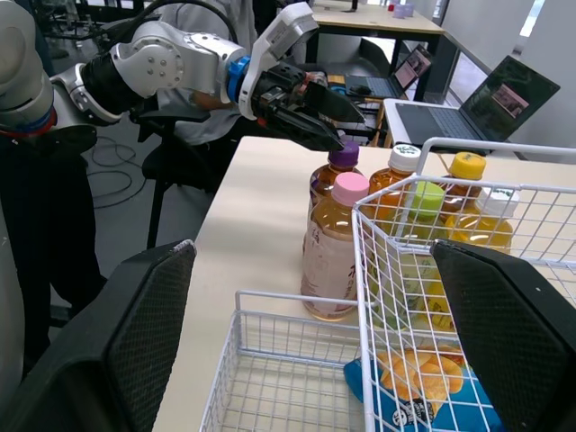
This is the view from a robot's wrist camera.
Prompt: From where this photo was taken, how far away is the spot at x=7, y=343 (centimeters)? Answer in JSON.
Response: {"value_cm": 28.3}

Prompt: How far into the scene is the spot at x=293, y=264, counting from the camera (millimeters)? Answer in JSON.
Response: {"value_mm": 411}

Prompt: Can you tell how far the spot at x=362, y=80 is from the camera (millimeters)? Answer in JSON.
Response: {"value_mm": 1607}

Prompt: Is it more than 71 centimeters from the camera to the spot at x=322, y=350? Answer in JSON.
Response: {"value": false}

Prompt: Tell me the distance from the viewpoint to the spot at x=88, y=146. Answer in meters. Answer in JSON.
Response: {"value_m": 0.385}

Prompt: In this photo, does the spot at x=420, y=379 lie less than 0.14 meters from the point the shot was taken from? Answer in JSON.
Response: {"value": false}

